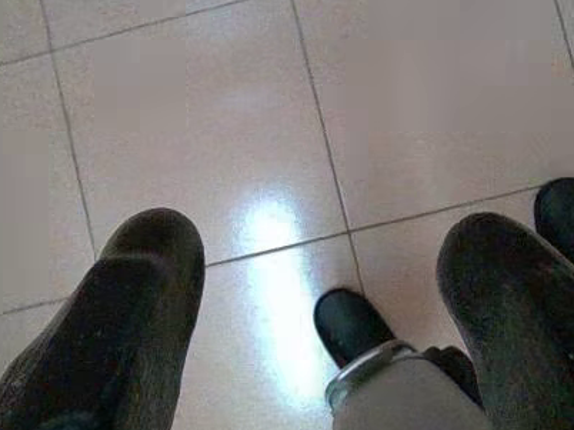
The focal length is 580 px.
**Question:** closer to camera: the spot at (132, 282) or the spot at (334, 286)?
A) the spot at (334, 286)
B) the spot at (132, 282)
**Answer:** B) the spot at (132, 282)

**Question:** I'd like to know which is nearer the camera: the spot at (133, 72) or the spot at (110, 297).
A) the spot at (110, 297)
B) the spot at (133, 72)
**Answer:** A) the spot at (110, 297)

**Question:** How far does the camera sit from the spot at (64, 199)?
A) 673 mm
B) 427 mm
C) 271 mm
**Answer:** A) 673 mm

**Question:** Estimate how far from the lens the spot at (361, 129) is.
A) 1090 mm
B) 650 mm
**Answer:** B) 650 mm

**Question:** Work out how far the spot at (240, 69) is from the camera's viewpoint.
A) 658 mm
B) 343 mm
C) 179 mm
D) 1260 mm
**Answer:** A) 658 mm

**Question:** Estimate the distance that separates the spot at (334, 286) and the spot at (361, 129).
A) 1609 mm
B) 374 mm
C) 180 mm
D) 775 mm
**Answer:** C) 180 mm

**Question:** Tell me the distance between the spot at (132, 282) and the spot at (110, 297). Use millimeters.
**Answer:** 4 mm

